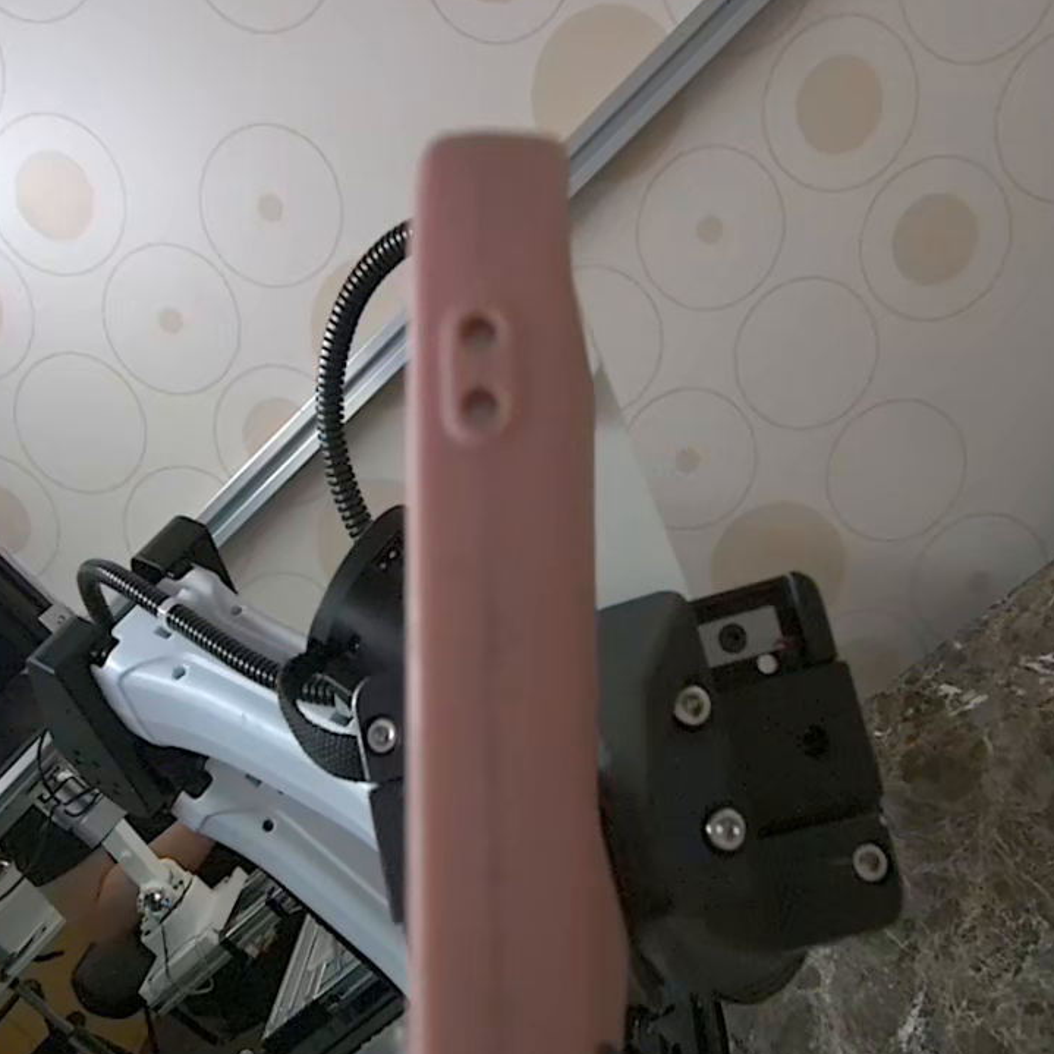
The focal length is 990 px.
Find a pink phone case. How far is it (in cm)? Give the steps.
Position in the image: (509, 872)
Edge pixels: (406, 780), (595, 780)
Apparent size = 595 - 406 = 189 px
Real size ~ 1.3 cm
Depth = focal length * real size / apparent size = 990 * 1.3 / 189 = 6.8 cm
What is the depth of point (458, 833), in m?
0.066
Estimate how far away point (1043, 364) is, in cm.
71.8
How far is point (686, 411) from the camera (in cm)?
74.0
